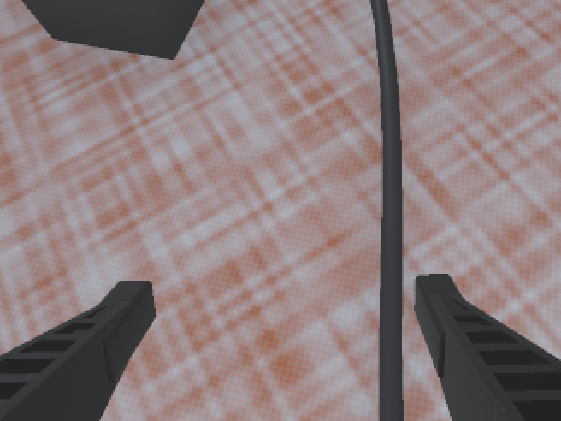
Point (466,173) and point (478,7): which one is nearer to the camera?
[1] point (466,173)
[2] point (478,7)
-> [1] point (466,173)
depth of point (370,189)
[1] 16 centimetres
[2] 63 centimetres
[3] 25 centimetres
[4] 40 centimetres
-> [1] 16 centimetres
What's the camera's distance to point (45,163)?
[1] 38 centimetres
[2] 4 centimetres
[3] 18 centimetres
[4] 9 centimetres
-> [3] 18 centimetres
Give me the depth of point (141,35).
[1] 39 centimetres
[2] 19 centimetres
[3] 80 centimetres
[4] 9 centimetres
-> [2] 19 centimetres
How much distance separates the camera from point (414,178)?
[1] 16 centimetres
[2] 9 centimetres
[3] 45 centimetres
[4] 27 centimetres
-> [1] 16 centimetres
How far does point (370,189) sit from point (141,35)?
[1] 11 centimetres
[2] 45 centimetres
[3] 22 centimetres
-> [1] 11 centimetres
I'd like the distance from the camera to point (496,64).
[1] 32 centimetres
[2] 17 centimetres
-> [2] 17 centimetres
